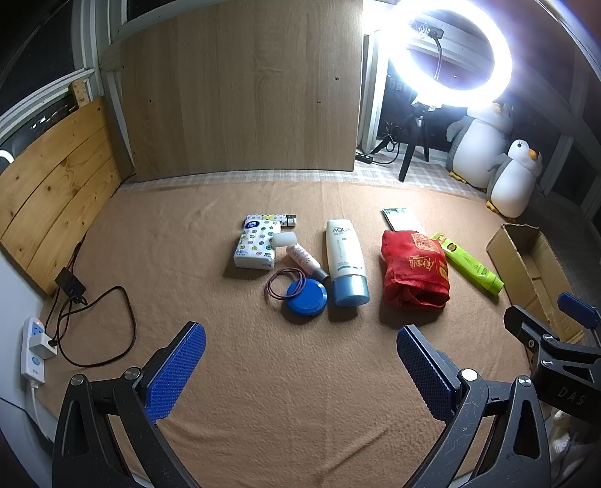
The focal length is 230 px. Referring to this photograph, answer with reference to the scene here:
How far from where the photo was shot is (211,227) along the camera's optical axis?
0.37 m

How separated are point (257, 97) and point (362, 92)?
0.828ft

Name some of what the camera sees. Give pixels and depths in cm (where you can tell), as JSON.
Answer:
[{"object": "blue round lid", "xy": [306, 297], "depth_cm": 27.4}, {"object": "purple hair ties", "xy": [286, 283]}, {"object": "patterned tissue pack", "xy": [257, 241], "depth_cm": 30.9}, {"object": "small pink bottle", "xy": [302, 256], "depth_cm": 30.6}]

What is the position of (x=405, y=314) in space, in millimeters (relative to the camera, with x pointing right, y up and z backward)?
(134, -76, -271)

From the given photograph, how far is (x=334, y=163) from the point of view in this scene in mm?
477

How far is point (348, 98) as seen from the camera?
37.9cm

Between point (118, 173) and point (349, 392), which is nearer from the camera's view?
point (349, 392)

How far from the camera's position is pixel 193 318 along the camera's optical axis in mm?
265

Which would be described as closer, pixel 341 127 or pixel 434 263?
pixel 434 263

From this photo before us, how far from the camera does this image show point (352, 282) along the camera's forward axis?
26.9cm

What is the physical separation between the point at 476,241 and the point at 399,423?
1.180 ft

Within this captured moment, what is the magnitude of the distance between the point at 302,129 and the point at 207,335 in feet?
1.36

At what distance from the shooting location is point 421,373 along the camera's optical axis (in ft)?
0.25

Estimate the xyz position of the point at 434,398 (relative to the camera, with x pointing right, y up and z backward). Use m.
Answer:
(0.050, -0.053, -0.064)

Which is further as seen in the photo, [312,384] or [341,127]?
[341,127]

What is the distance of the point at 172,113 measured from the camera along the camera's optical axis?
38.4 centimetres

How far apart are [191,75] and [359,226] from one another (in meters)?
0.47

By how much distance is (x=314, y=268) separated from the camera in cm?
29.8
